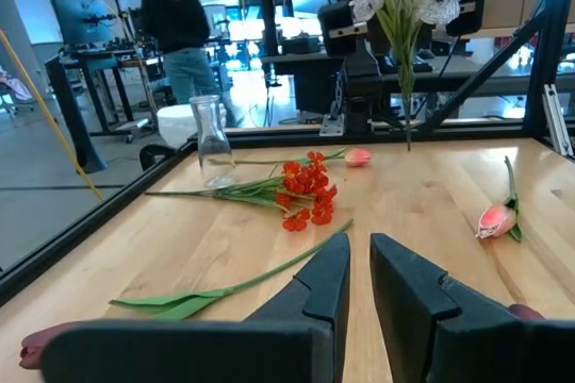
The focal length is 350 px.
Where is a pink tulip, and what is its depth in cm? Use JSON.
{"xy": [498, 218], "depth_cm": 38.4}
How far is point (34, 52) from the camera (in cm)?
380.6
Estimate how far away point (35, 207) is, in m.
2.686
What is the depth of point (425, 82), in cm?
117.5
